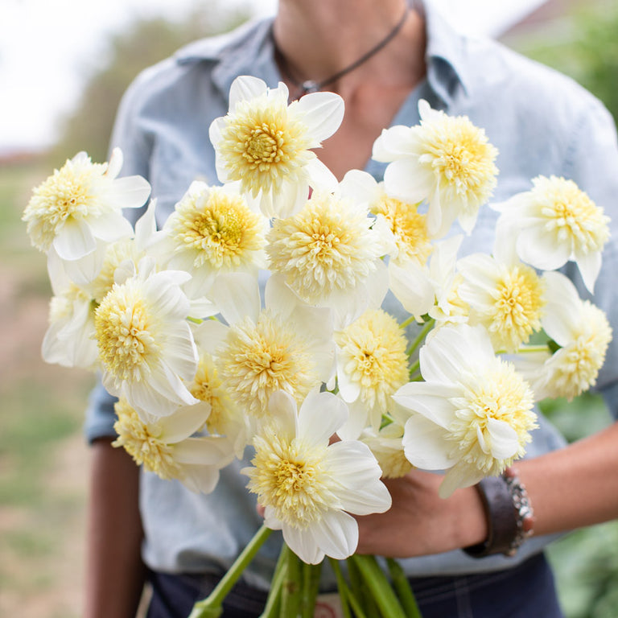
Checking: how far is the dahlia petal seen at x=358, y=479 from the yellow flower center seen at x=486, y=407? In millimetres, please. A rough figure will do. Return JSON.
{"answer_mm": 95}
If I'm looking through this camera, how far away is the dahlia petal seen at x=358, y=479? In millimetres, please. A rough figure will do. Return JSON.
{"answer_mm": 665}
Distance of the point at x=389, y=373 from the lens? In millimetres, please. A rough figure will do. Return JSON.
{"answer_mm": 680}
